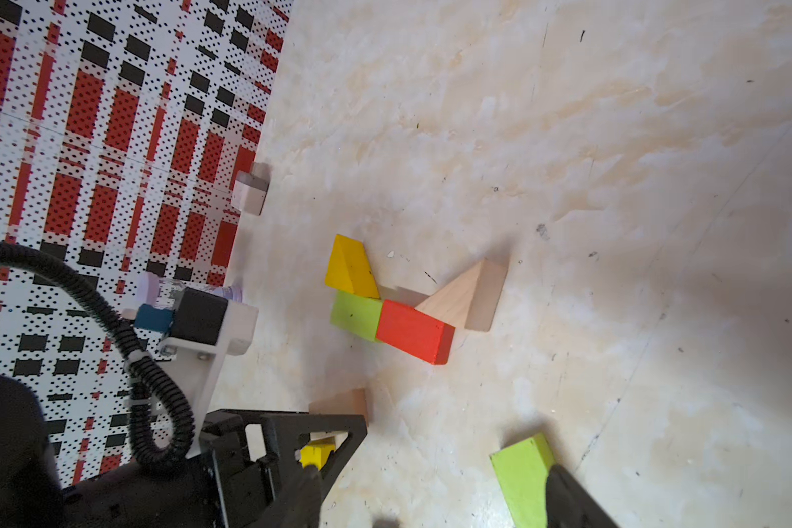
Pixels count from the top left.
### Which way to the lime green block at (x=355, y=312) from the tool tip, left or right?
Hmm, left.

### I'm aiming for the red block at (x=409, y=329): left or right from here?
That's left.

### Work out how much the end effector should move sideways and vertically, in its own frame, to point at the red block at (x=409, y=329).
It's 13 mm left and 38 mm down.

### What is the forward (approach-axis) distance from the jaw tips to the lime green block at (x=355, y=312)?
179 mm or so.

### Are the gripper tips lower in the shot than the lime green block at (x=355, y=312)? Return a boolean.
True.

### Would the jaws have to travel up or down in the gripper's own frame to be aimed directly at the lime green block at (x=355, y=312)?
Move the gripper down.

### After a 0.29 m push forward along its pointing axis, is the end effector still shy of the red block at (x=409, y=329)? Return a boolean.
false

